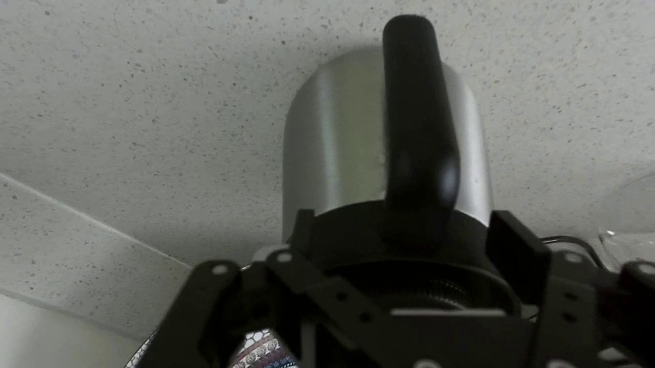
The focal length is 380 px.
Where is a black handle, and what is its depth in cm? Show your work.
Pixel: (421, 141)
Edge pixels: (386, 129), (454, 128)
Span in pixels = sqrt((454 - 386)**2 + (129 - 128)**2) = 68 px
Actual span ~ 2.7 cm
Depth = focal length * actual span / span in pixels = 380 * 2.7 / 68 = 15.1 cm
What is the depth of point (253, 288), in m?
0.112
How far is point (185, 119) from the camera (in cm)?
32.3
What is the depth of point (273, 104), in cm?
30.8
